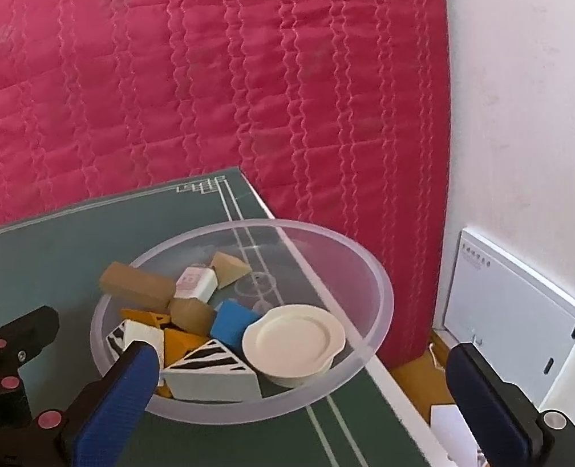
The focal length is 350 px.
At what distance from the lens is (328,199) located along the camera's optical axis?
71.8 centimetres

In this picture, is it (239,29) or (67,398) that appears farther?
(239,29)

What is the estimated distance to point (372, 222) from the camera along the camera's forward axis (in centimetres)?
77.1

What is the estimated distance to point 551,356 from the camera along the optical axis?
1.806ft

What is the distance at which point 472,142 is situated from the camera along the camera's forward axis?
28.24 inches

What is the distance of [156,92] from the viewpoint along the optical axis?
1.817 ft

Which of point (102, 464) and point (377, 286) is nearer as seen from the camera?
point (102, 464)

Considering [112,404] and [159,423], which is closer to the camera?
[112,404]

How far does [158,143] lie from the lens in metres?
0.592

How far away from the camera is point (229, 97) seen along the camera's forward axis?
1.956ft

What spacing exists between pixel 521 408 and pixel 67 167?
0.692 meters

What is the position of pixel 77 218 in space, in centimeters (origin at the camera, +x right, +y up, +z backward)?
(-34.5, 2.6, -50.4)

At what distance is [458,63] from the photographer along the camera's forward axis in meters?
0.679

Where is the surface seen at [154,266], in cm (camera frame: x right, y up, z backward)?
(-12.3, -3.0, -31.0)

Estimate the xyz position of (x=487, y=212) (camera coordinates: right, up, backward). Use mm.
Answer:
(464, 50, -724)

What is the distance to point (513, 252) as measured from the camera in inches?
26.25

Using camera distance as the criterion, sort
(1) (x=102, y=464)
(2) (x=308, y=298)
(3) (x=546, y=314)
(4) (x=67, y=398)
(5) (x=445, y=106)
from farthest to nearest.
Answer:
(5) (x=445, y=106)
(3) (x=546, y=314)
(2) (x=308, y=298)
(4) (x=67, y=398)
(1) (x=102, y=464)

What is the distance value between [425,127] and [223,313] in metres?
0.674

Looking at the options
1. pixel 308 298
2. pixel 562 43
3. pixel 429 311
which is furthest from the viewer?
pixel 429 311

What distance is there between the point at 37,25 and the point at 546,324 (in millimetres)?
1139

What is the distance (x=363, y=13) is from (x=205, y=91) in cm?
34.6

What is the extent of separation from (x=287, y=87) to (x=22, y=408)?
24.92 inches

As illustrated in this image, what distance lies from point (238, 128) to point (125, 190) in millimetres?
240
